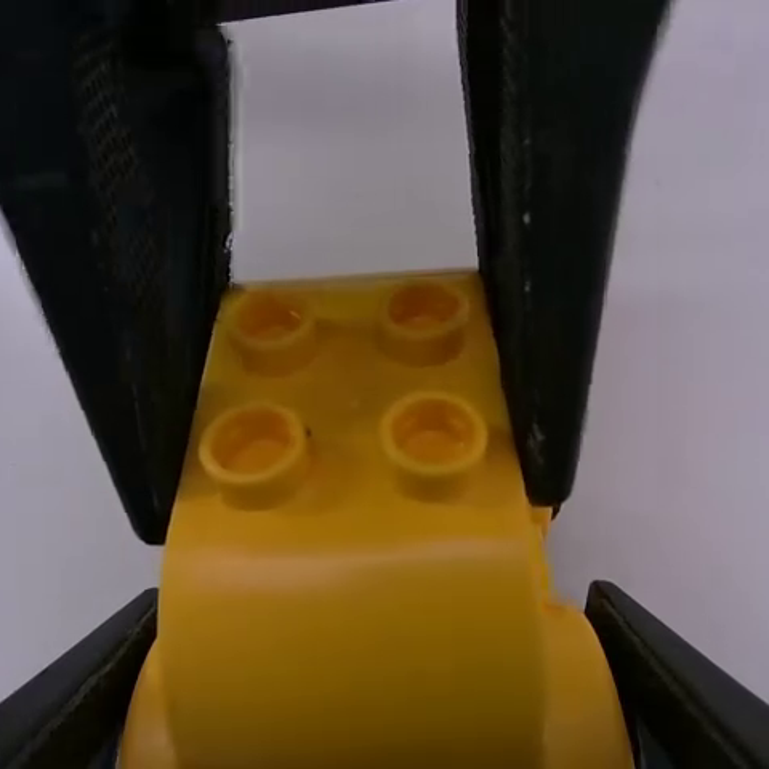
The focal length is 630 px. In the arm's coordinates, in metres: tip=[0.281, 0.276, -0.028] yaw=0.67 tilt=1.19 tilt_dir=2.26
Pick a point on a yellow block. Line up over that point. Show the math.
Yellow block: at (351, 641)
Spot straight below the gripper: (381, 622)
Error right in the image ~ -0.001 m
Error up in the image ~ -0.016 m
Image right, in the arm's axes = (cos(yaw), sin(yaw)) = (cos(0.67), sin(0.67)) = (0.784, 0.621)
Image up, in the arm's axes = (-sin(yaw), cos(yaw)) = (-0.621, 0.784)
Move = error right * image right + error up * image up = -0.001 * (0.784, 0.621) + (-0.016) * (-0.621, 0.784) = (0.009, -0.013) m
New position = tip + move = (0.281, 0.276) + (0.009, -0.013) = (0.290, 0.263) m
Length of the move = sqrt(0.009**2 + (-0.013)**2) = 0.016 m
Already lined up (within 0.02 m)? 0.016 < 0.02, so yes
